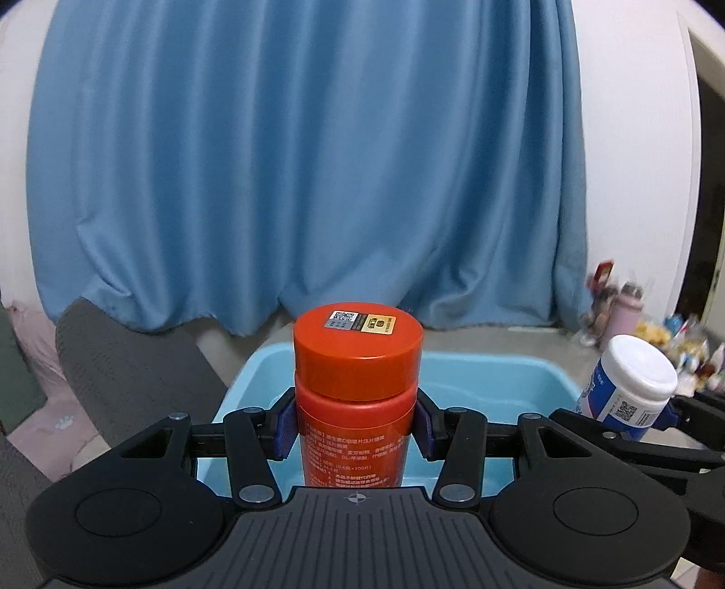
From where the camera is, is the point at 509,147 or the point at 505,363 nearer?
the point at 505,363

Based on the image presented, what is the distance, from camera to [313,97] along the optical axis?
0.626 m

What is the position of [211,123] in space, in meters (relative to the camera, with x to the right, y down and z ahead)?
(-0.326, -0.432, 0.613)

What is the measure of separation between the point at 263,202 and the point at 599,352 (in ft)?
2.973

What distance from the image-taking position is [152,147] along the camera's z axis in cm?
57.9

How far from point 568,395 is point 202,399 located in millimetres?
807

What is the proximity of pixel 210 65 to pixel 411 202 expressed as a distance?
1.848 ft

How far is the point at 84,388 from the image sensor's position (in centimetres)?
44.8

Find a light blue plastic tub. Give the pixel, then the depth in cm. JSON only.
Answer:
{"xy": [521, 375], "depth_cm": 32.4}

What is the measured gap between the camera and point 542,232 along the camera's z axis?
71.9cm

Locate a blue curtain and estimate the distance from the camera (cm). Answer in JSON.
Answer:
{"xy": [294, 172], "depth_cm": 70.5}

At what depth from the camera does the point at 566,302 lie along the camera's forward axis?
2.486ft

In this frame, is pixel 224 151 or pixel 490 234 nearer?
pixel 224 151

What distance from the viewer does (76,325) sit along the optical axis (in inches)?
18.49

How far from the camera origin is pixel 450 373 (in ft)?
1.072

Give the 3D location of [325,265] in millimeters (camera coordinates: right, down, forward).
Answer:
(-73, -114, 740)

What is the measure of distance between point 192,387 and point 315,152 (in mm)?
631

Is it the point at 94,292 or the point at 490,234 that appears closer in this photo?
the point at 94,292

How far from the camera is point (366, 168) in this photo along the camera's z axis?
65.9 centimetres

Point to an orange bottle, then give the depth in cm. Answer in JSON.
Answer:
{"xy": [355, 385], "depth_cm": 9.9}

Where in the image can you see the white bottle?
(630, 385)
